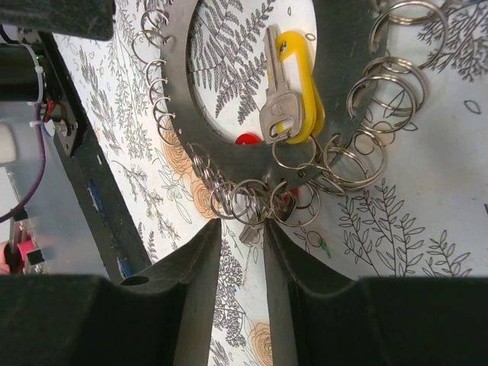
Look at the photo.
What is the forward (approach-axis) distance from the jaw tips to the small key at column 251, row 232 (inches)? 0.4 inches
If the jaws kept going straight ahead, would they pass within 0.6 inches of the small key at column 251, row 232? no
